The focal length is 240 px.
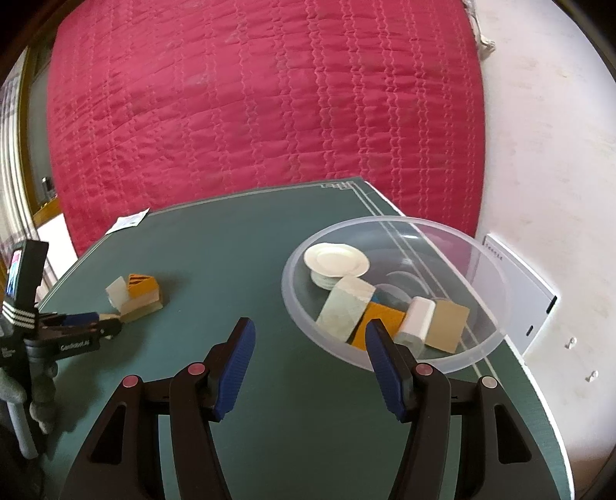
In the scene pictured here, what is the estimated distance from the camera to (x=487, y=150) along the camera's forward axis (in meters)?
0.612

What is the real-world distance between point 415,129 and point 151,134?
798 mm

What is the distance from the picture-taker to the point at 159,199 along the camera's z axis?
0.624m

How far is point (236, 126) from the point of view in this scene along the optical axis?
558mm

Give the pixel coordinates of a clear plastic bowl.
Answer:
(485, 265)

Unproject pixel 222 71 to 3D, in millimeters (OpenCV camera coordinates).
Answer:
(-236, -518, 465)

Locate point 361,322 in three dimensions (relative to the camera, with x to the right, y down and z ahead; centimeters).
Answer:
(4.1, 4.8, 17.7)

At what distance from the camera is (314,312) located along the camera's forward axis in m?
0.210

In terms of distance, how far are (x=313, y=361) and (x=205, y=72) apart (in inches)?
28.64

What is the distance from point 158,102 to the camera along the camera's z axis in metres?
0.481

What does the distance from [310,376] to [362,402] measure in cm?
4.3

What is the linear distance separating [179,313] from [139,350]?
2.56 inches

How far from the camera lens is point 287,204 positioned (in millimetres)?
487

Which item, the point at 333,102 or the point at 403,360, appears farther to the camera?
the point at 333,102

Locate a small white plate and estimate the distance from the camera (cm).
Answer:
(336,260), 24.5 cm

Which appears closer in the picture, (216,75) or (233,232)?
(233,232)

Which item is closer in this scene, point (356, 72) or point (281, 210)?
point (281, 210)

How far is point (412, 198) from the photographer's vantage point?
27.01 inches

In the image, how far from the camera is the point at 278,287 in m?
0.256
